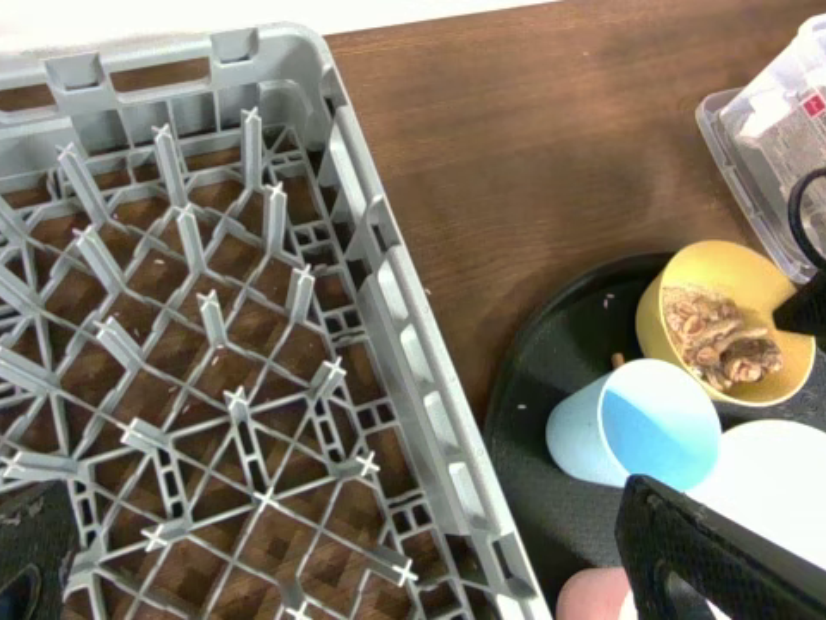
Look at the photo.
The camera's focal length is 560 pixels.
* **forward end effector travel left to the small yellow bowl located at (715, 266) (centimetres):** 31.2
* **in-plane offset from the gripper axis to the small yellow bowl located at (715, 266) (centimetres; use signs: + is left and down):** [-27.0, 7.8]
